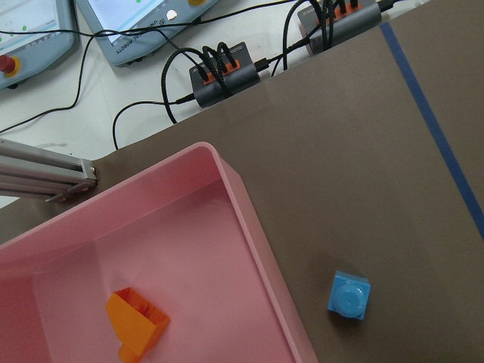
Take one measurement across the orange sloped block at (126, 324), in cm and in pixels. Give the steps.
Physical size ≈ 6.3 cm
Endpoints: (107, 309), (153, 345)
Apparent size = √((153 − 107)² + (345 − 309)²) = 58 px
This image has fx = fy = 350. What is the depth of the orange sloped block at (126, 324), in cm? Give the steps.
Distance from the camera = focal length × physical size / apparent size = 350 × 6.3 / 58 = 38.0 cm
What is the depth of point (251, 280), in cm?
37.0
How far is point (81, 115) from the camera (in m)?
0.59
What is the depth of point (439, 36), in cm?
35.3
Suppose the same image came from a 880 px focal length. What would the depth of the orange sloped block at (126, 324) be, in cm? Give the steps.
Distance from the camera = focal length × physical size / apparent size = 880 × 6.3 / 58 = 95.6 cm
